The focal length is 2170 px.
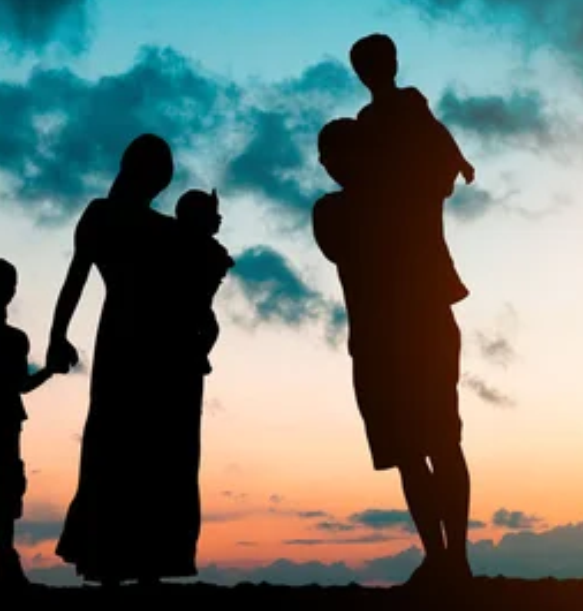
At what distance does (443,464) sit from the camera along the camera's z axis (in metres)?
12.5

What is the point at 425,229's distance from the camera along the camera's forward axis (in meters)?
12.8

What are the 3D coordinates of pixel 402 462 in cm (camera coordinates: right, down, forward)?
(64, 90, 1253)

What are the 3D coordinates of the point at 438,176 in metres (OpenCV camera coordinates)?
(0.86, -0.75, 12.77)

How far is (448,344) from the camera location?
1270 cm

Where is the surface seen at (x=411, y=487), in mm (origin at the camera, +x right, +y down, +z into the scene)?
(694, 1054, 12573)

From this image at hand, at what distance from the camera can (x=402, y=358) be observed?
1263 centimetres

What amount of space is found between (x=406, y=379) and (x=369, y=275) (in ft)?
2.23

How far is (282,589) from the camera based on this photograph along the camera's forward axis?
13677 millimetres

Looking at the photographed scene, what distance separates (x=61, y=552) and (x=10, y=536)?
3.50 feet

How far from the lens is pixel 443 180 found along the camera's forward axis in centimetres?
1279

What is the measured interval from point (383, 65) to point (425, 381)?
1871mm

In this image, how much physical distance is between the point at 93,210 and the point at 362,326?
5.64 ft

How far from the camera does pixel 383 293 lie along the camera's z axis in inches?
502

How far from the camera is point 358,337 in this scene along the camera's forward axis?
507 inches

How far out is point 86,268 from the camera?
12575 mm
